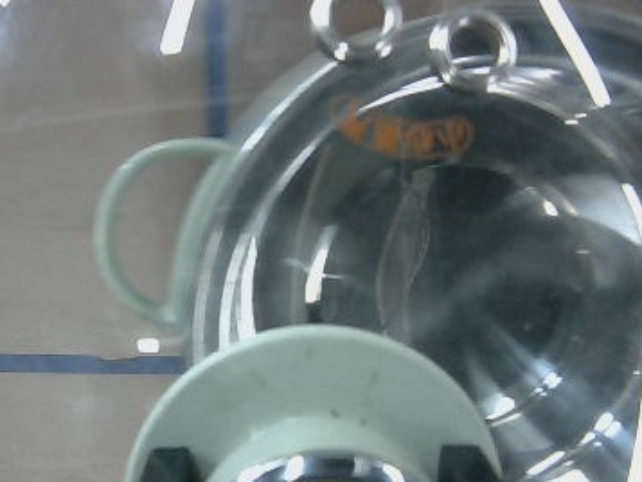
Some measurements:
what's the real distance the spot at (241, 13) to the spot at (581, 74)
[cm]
23.7 cm

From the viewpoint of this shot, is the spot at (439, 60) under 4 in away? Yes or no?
no

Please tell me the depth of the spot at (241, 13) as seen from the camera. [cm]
41.2 cm

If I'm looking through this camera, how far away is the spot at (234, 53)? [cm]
41.5 cm

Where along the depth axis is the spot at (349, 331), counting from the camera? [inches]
5.9 in

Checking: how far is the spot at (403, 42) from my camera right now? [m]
0.211 m

